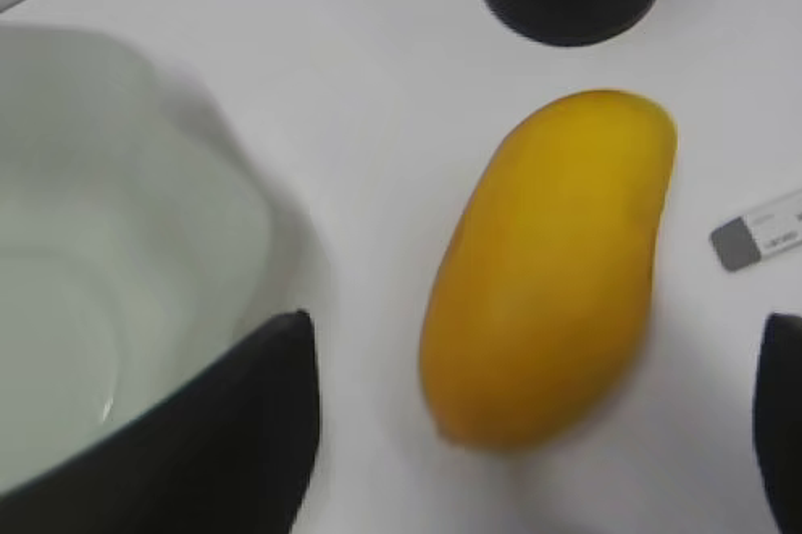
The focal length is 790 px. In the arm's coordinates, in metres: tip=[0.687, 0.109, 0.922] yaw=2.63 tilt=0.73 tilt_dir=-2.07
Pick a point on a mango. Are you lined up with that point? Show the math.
Mango: pixel (549, 263)
Spot straight below the gripper: (526, 413)
Offset right in the picture ~ 0.005 m
Offset up in the picture ~ 0.040 m
Picture right, in the arm's axes = (cos(yaw), sin(yaw)) = (cos(2.63), sin(2.63)) = (-0.872, 0.490)
Picture up, in the arm's axes = (-sin(yaw), cos(yaw)) = (-0.490, -0.872)
Move = offset right * picture right + offset up * picture up = 0.005 * (-0.872, 0.490) + 0.040 * (-0.490, -0.872) = (-0.024, -0.032) m
New position = tip + move = (0.687, 0.109) + (-0.024, -0.032) = (0.663, 0.077) m
Distance to move = sqrt((-0.024)**2 + (-0.032)**2) = 0.040 m
Lined up (within 0.02 m)? 0.040 >= 0.02, so no
